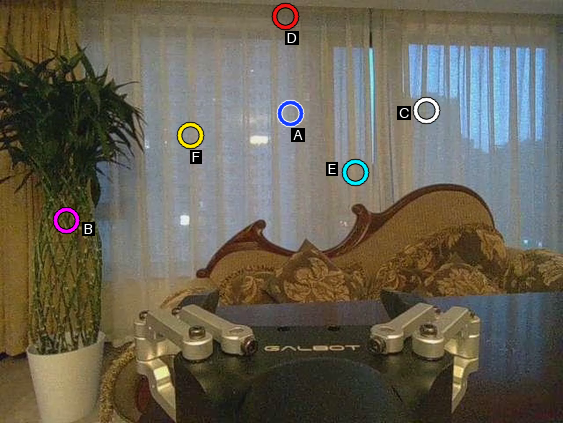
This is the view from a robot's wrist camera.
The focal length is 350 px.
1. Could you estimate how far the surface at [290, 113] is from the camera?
Approximately 2.52 metres
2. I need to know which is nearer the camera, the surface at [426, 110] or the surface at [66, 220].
The surface at [66, 220]
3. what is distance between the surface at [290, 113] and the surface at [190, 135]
Approximately 0.73 metres
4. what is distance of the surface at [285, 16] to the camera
Approximately 2.48 metres
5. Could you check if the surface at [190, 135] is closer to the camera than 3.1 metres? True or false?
True
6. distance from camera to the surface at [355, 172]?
Approximately 2.59 metres
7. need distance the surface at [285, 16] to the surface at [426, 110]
Approximately 1.26 metres
